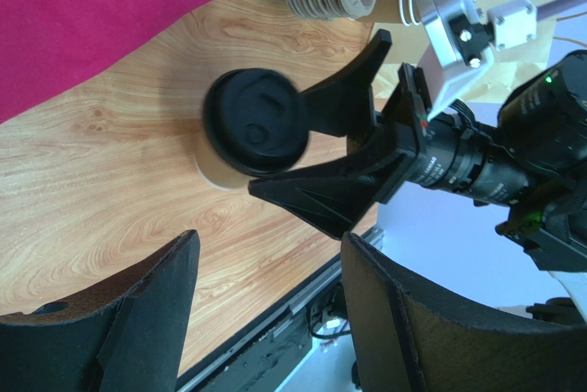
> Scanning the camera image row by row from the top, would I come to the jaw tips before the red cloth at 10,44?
no
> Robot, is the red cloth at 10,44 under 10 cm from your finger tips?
no
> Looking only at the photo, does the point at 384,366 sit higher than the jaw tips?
no
